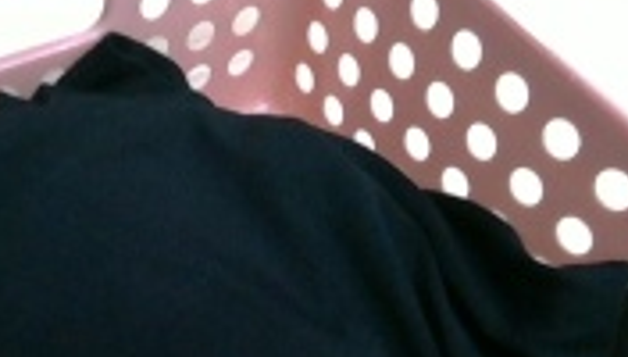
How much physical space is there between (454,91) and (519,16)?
2.4 cm

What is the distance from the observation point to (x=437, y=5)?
0.194 m

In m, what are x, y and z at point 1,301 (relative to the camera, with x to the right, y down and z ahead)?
(-0.060, 0.023, 0.140)

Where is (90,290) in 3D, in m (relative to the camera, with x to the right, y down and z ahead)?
(-0.043, 0.021, 0.143)

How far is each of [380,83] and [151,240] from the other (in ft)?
0.288

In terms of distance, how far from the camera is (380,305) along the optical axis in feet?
0.573

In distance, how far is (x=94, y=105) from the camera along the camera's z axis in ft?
0.602

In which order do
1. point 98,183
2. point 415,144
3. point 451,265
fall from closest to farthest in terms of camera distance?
point 98,183 < point 451,265 < point 415,144

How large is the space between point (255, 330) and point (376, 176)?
0.207 ft

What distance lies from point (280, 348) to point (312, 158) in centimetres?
5.3

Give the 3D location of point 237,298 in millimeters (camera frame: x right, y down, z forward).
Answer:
(-16, 24, 155)

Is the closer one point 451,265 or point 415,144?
point 451,265

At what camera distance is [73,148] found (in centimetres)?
16.8

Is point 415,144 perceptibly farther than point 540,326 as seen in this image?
Yes

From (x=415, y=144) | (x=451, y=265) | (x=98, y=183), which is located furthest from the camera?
(x=415, y=144)

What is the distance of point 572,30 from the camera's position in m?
0.322

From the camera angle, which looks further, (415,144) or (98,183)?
(415,144)

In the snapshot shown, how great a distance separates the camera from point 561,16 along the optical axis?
0.326 m

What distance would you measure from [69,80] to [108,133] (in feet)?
0.110

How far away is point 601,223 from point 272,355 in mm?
76

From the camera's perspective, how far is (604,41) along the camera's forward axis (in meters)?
0.321

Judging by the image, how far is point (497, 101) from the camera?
18.9cm

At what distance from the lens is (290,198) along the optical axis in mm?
180
